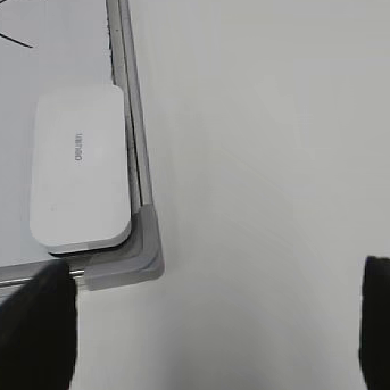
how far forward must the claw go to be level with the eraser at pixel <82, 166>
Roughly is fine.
Looks like 24 cm.
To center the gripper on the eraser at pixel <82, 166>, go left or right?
It's left for the eraser at pixel <82, 166>.
